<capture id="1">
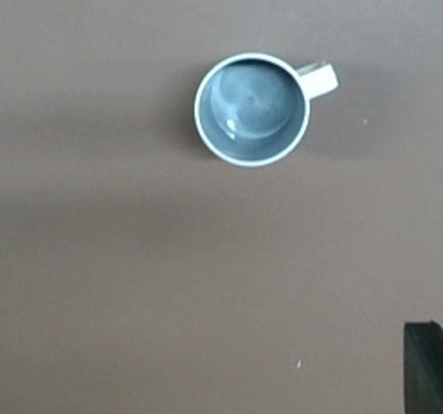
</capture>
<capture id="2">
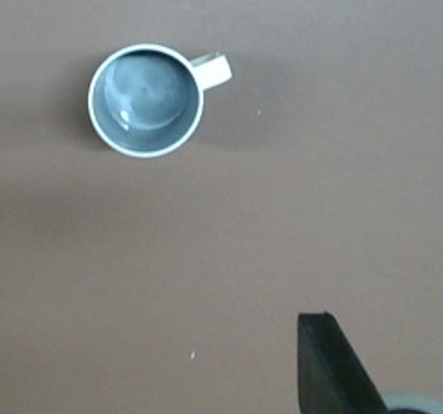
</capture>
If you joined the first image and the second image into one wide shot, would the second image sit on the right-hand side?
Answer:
yes
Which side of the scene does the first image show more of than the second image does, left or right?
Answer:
left
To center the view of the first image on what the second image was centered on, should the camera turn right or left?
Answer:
right
